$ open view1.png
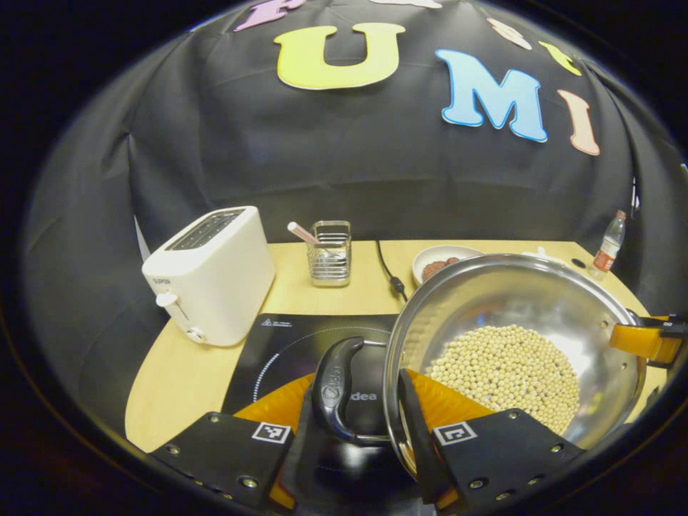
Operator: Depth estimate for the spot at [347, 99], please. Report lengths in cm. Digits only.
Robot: 41.8
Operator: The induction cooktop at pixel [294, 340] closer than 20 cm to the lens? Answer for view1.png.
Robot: No
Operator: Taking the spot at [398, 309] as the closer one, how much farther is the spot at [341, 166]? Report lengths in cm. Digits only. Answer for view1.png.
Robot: 14.3
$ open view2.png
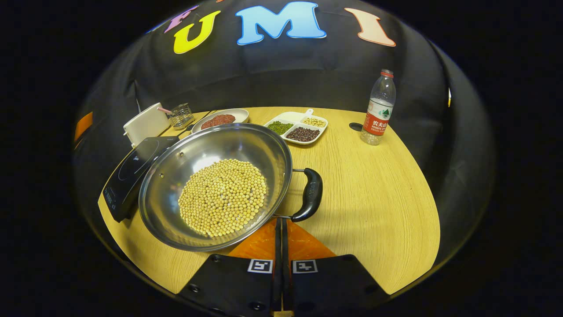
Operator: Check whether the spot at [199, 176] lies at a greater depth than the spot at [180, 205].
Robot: Yes
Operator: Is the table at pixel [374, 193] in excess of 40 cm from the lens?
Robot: No
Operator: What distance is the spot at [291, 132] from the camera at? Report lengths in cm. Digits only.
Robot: 36.4
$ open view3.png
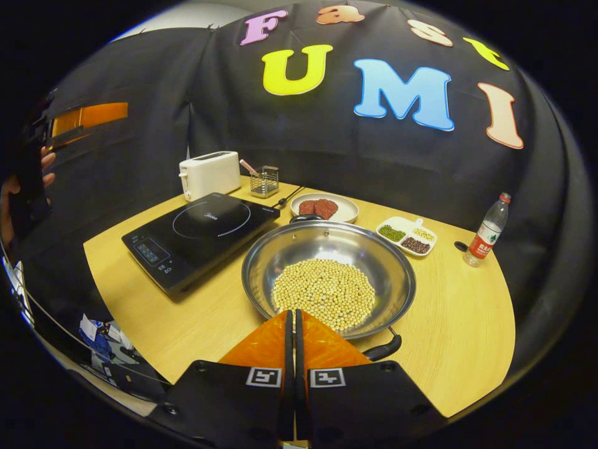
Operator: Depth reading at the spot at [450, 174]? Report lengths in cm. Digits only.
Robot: 52.3
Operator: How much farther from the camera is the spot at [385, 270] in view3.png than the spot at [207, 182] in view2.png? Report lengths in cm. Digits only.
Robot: 9.0
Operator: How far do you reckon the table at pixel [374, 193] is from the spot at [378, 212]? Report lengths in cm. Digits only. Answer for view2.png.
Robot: 4.3
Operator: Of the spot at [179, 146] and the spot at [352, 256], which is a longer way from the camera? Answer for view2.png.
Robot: spot at [179, 146]
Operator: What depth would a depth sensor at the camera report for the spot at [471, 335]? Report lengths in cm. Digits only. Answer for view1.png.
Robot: 20.4
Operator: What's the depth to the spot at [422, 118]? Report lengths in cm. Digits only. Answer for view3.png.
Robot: 48.6
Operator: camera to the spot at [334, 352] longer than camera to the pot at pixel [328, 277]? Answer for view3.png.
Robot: No
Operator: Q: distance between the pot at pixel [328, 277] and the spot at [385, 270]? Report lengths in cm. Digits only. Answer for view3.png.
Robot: 10.6
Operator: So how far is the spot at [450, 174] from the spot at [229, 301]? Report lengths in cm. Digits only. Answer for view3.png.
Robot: 75.7
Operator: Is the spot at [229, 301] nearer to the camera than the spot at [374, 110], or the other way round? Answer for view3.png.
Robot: spot at [229, 301]
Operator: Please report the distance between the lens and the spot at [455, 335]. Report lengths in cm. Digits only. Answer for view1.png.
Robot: 20.3
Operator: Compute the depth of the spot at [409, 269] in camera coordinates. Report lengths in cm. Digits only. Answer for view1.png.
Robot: 49.2
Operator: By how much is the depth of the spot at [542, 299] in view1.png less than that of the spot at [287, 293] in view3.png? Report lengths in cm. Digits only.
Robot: 11.4
